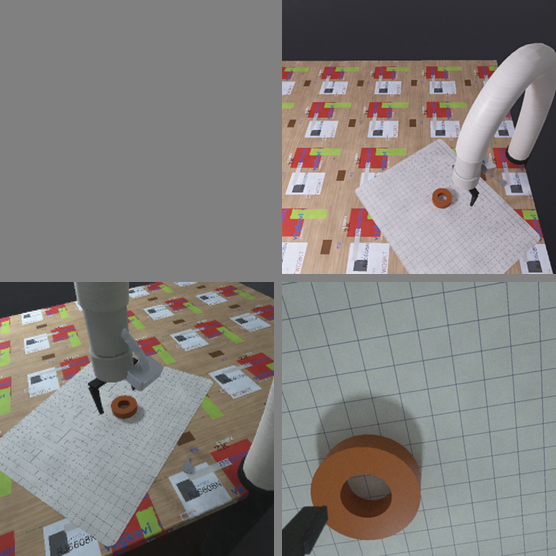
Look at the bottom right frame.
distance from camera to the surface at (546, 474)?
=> Approx. 200 millimeters.
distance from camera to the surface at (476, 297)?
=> Approx. 163 millimeters.
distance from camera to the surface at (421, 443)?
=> Approx. 194 millimeters.
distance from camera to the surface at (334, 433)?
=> Approx. 192 millimeters.
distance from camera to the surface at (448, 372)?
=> Approx. 178 millimeters.
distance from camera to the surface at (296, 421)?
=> Approx. 190 millimeters.
